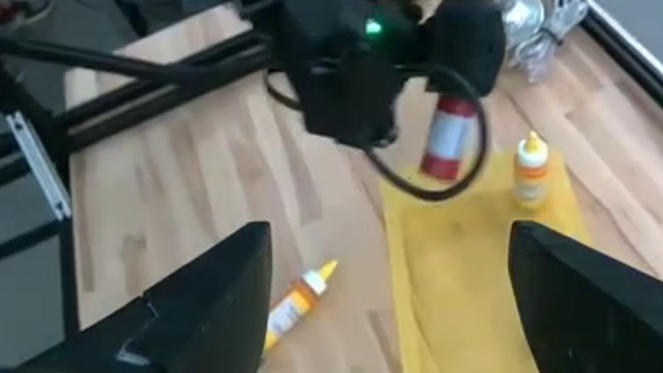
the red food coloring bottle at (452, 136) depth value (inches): 18.2
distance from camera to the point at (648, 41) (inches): 67.5
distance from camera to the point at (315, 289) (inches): 24.1
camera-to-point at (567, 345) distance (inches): 3.5
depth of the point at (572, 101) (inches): 26.6
